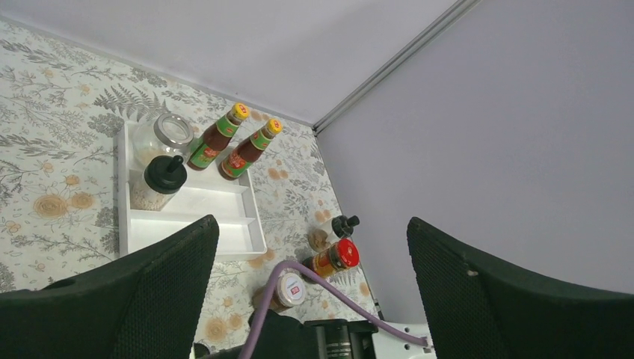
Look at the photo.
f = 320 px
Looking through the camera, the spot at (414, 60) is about 98.9 cm away.
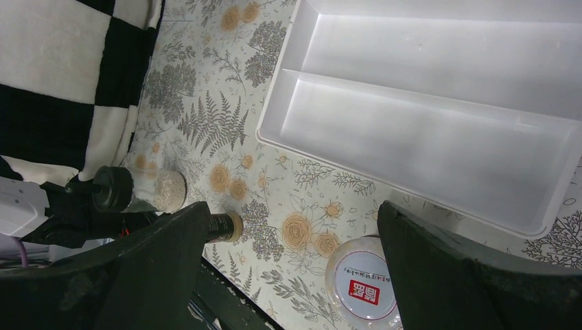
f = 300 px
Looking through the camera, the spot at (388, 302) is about 18.7 cm away.
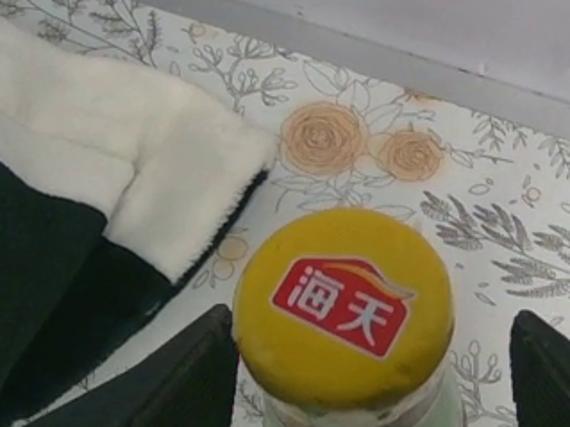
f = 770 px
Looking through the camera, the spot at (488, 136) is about 33.9 cm away.
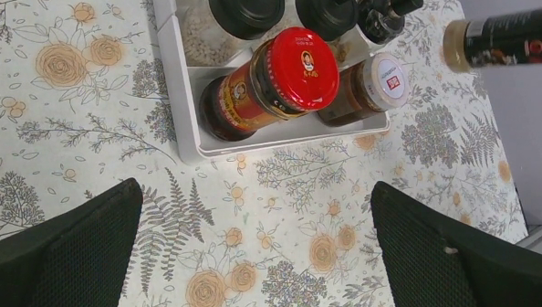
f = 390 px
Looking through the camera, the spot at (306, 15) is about 36.4 cm away.
